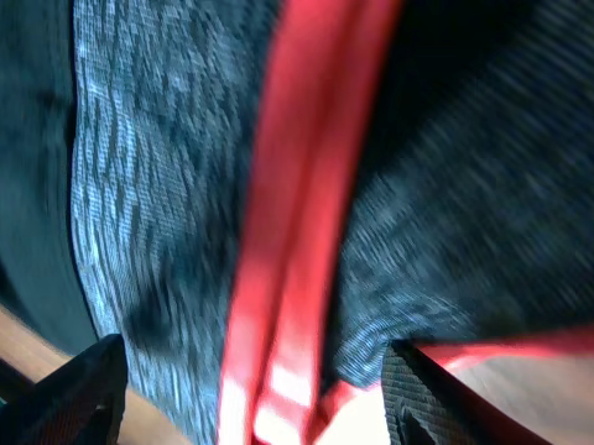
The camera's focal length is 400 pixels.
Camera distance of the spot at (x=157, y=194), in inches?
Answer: I'd say 4.6 in.
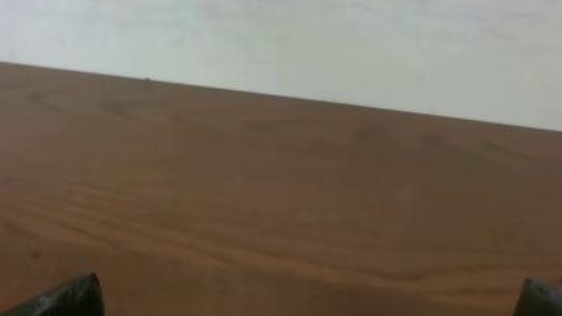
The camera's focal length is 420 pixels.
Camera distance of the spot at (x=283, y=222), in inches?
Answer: I'd say 14.9 in.
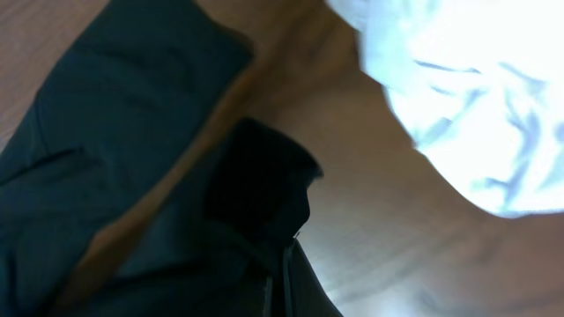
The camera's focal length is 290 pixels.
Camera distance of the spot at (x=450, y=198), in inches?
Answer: I'd say 8.1 in.
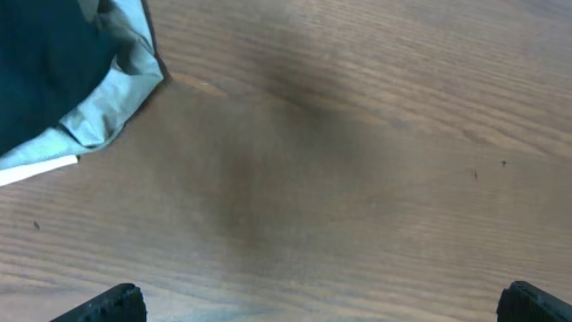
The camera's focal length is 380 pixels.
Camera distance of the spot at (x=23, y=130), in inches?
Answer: I'd say 11.0 in.
